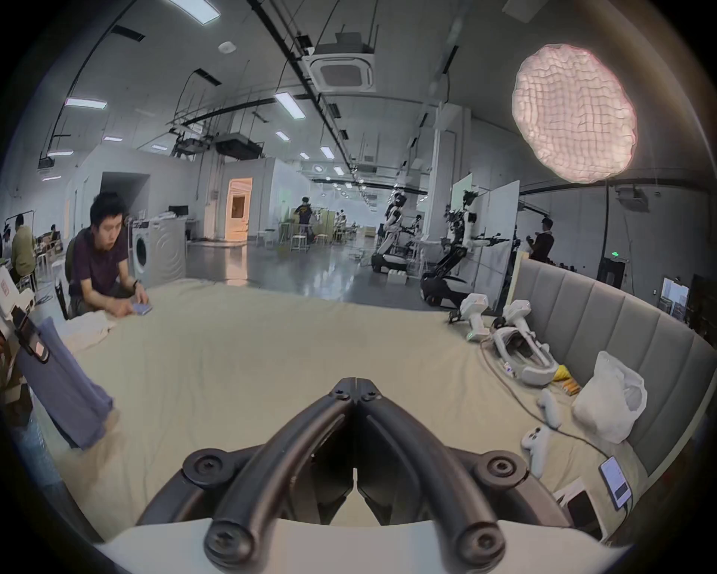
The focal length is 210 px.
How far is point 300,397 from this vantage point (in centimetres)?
41.6

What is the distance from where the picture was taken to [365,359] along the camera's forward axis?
0.589 metres

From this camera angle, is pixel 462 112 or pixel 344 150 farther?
pixel 344 150

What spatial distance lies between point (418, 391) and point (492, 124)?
25.672 ft

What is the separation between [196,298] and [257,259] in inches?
147.01

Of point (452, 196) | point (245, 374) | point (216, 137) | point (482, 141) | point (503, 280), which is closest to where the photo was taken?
point (245, 374)

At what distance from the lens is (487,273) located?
2.774 meters

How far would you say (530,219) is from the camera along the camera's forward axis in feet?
19.236

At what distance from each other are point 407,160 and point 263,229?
18.197 ft

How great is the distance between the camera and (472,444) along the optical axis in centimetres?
31.3

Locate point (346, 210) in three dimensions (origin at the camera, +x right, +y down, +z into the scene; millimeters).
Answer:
(-408, -2507, 6636)

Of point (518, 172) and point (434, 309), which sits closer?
point (434, 309)

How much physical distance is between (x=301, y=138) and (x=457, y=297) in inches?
277.00

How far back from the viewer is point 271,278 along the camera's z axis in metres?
3.040

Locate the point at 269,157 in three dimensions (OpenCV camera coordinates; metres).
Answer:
(-2.956, -4.291, 5.770)

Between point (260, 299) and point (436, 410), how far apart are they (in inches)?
32.79

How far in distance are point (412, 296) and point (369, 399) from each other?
2.937m

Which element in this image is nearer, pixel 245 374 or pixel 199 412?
pixel 199 412

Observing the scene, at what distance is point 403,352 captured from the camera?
647 mm

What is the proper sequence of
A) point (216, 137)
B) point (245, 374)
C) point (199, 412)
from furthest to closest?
point (216, 137) → point (245, 374) → point (199, 412)

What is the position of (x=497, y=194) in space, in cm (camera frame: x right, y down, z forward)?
(205.1, -136.7, 251.1)

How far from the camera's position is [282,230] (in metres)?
6.517

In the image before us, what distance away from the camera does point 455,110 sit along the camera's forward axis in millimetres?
2914
